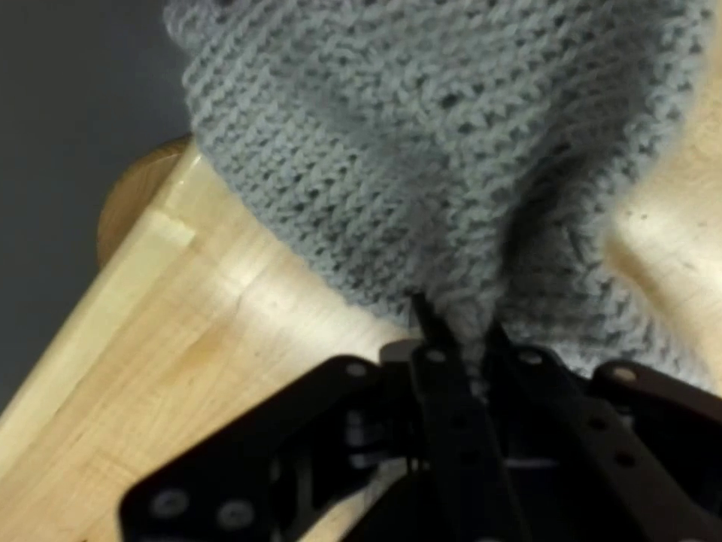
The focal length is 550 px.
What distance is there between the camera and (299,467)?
0.10m

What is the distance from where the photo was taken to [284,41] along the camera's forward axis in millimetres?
158

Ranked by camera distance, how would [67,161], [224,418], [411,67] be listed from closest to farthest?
[411,67], [224,418], [67,161]

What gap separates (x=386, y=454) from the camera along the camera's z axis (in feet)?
0.40

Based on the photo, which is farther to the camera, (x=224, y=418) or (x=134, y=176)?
(x=134, y=176)

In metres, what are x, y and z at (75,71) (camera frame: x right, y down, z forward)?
(-0.645, -0.450, 1.239)

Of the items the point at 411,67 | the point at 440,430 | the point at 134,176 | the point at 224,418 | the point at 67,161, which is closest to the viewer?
the point at 440,430

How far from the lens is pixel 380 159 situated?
6.56 inches

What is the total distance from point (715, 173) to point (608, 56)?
48mm

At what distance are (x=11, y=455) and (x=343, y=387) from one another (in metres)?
0.27

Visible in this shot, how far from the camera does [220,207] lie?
0.637 ft

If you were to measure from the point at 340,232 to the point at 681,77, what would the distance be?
10.1 cm

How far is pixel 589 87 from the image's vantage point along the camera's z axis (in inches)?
5.90

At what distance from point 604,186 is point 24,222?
65.05 inches

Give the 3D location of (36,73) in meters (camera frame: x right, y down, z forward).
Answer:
(-0.744, -0.453, 1.256)

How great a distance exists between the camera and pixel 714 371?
18.8cm

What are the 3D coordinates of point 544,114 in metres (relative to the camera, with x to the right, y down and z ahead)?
(0.050, -0.043, 0.153)

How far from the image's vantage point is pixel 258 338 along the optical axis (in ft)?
0.72

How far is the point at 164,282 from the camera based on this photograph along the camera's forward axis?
0.21 metres

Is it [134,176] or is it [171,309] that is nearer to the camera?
[171,309]

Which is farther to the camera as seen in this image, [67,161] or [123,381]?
[67,161]

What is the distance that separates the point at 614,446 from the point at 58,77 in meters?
1.45

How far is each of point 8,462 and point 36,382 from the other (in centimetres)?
7.3
